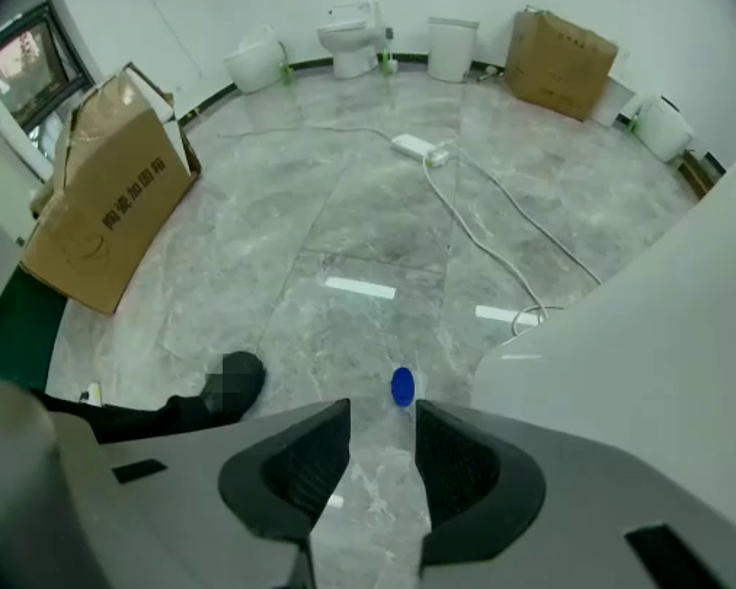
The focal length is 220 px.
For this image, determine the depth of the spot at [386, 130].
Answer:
85.8 cm
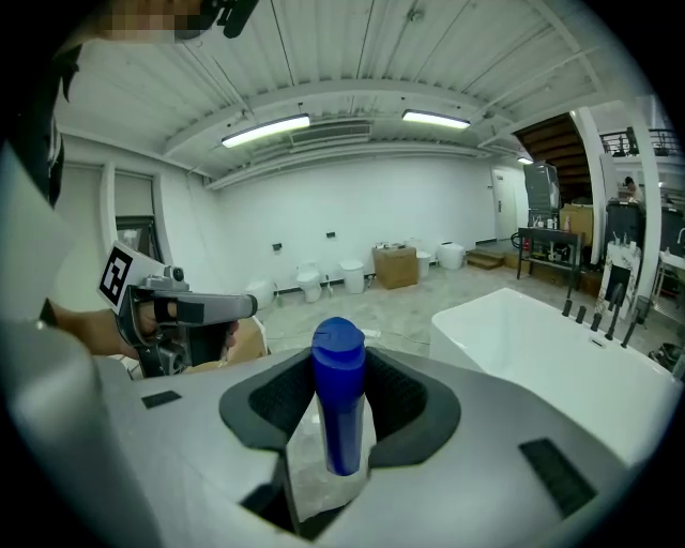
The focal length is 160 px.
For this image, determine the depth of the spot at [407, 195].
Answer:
304.4 cm
